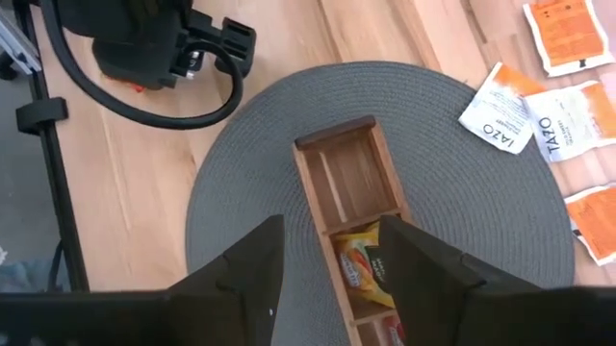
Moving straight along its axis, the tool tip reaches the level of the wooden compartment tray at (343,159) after 8 inches.
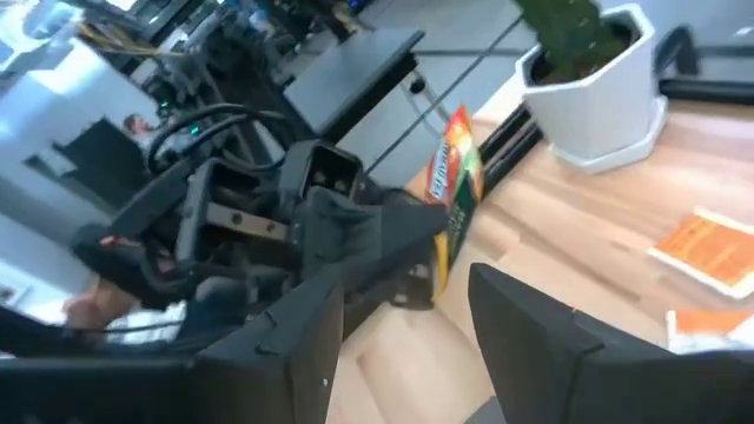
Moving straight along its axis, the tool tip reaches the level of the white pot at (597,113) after 13 inches.
